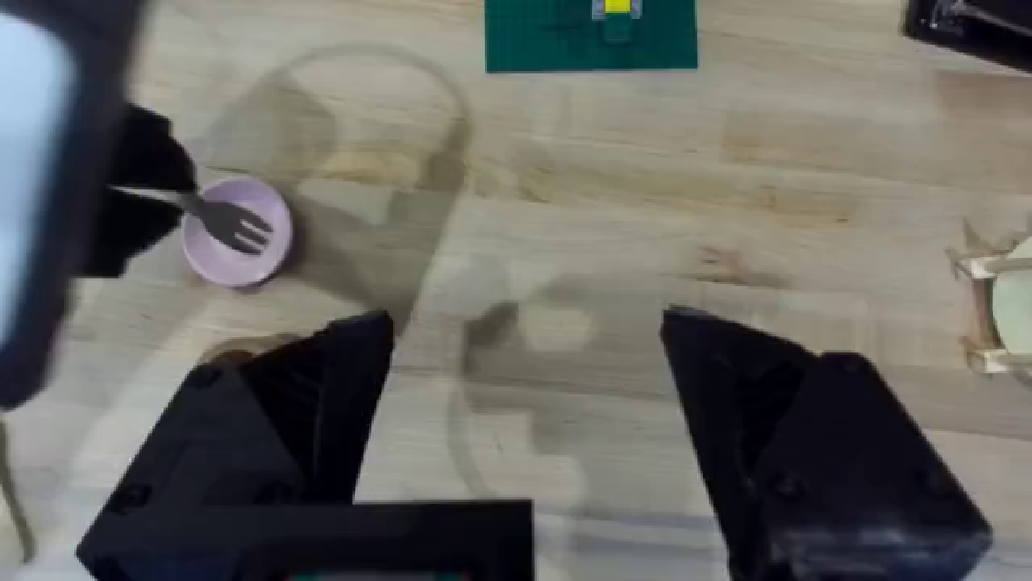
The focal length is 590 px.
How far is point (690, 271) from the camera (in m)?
0.437
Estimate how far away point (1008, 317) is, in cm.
43.0
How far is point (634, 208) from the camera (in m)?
0.440
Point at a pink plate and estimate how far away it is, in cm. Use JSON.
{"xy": [234, 268], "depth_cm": 42.5}
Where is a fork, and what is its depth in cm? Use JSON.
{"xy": [234, 225], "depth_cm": 35.5}
